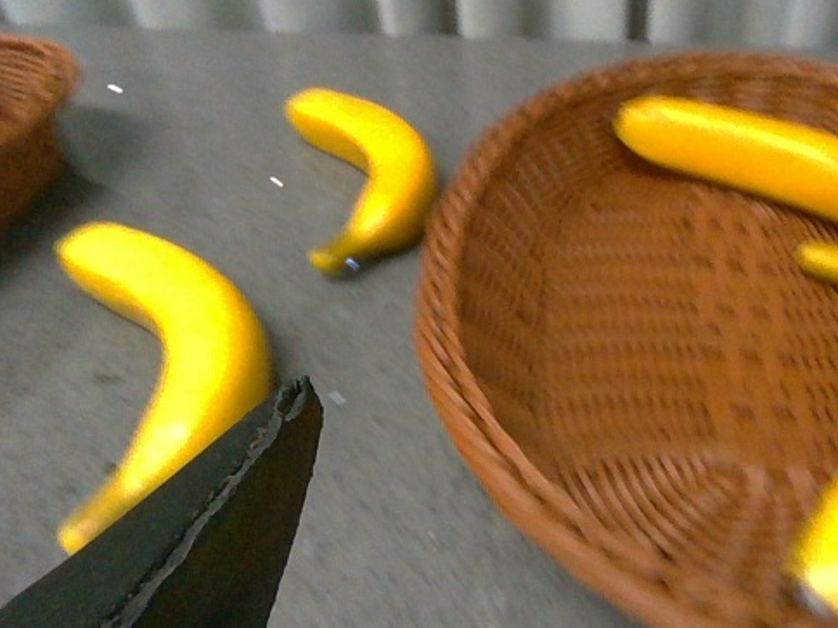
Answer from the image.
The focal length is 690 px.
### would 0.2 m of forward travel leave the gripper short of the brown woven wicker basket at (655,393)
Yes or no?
no

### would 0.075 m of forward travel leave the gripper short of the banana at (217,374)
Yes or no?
yes

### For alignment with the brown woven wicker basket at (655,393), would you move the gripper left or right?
right

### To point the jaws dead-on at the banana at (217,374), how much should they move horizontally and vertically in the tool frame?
12.3 cm left and 10.6 cm down

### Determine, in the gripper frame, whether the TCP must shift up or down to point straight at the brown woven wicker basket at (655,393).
down

